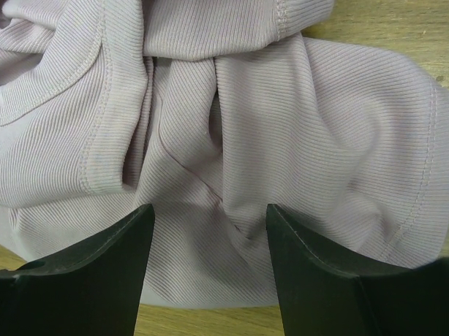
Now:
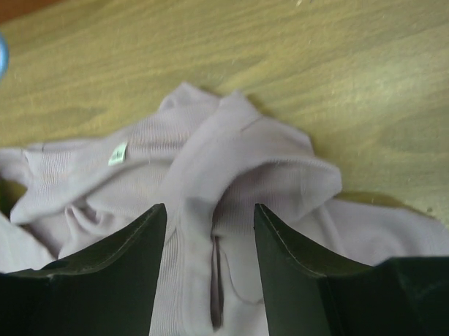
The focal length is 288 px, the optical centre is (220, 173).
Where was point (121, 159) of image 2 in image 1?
out of view
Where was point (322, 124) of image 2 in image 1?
out of view
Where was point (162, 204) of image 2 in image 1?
on the gripper
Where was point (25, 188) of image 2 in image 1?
out of view
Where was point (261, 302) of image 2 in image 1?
[195, 168]
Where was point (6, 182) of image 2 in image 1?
out of view
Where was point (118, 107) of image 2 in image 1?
out of view
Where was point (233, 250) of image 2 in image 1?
[171, 84]
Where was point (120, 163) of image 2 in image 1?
out of view
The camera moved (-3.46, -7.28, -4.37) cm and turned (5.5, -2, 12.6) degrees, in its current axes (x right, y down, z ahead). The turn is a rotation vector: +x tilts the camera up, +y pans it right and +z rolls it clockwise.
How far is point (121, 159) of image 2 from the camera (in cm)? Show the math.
Same point in image 1: out of view, so can't triangulate
Depth by eye ≈ 19.4 cm
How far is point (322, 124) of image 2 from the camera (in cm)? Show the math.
Same point in image 1: out of view, so can't triangulate
Depth by eye ≈ 18.4 cm
